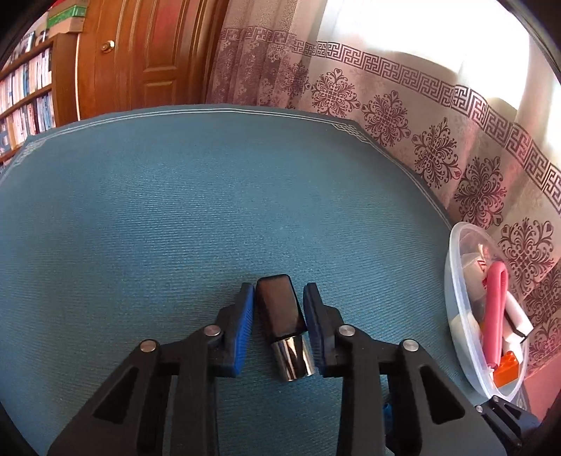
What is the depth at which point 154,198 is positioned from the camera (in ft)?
0.513

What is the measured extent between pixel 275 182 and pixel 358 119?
0.390 m

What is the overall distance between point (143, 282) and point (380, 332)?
0.520 ft

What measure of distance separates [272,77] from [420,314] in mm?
685

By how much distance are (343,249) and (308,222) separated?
0.036 metres

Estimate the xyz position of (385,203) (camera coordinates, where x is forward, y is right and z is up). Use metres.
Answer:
(0.231, 0.128, 0.037)

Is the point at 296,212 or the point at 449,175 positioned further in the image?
the point at 449,175

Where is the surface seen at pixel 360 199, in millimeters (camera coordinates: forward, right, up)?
(221, 90, 38)

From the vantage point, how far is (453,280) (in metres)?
0.126

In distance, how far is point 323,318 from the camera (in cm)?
8.5

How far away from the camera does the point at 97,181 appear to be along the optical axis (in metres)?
0.153

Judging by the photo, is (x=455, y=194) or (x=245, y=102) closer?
(x=455, y=194)

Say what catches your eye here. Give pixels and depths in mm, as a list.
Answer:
- teal table mat (175,216): 149 mm
- chrome cap (293,357): 93 mm

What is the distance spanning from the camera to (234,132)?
0.869ft

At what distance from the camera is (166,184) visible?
0.170 m

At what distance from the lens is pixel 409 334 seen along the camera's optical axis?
127mm

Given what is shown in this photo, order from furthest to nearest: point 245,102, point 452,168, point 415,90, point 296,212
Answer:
1. point 245,102
2. point 415,90
3. point 452,168
4. point 296,212

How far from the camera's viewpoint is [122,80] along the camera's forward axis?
65.5 centimetres
